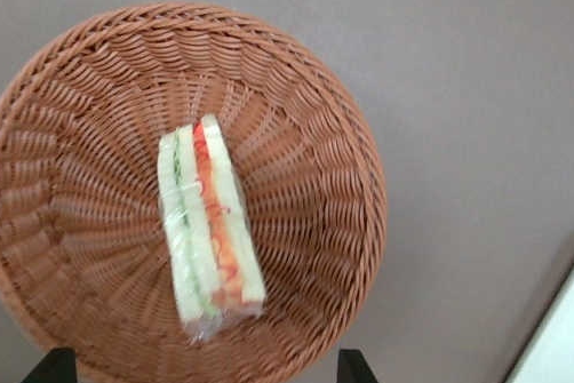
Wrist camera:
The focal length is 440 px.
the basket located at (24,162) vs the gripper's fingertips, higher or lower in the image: Higher.
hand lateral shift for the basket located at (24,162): Left 15 cm.
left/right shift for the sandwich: Left 1 cm.
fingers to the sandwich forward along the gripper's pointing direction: 11 cm.
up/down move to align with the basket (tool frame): Up 6 cm.
